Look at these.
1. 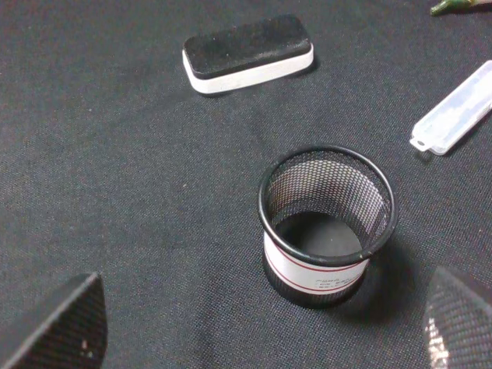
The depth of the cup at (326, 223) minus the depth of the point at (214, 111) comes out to -81 millimetres.
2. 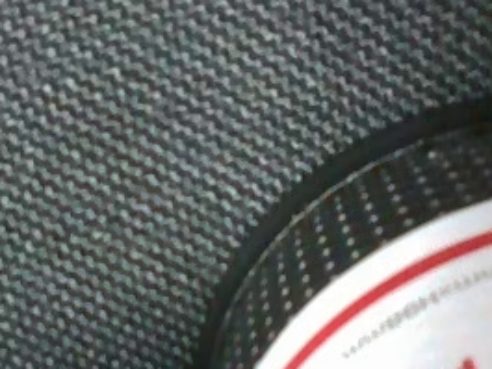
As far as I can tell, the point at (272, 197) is 137 millimetres from the camera.
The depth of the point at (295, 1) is 131 millimetres.
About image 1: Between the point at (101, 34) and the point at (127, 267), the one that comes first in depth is the point at (127, 267).
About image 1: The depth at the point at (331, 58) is 491 millimetres.
